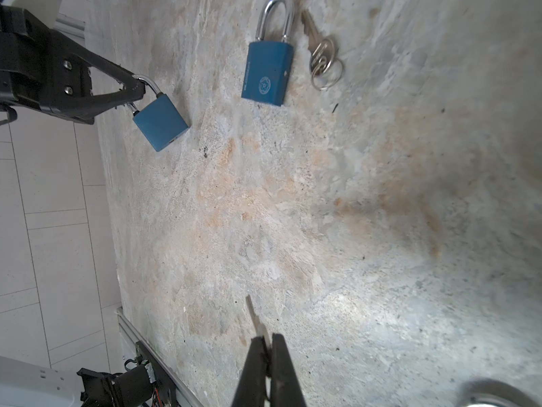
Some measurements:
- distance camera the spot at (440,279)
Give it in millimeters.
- 113 millimetres.
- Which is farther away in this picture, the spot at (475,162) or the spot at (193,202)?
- The spot at (193,202).
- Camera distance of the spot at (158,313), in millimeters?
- 402 millimetres.
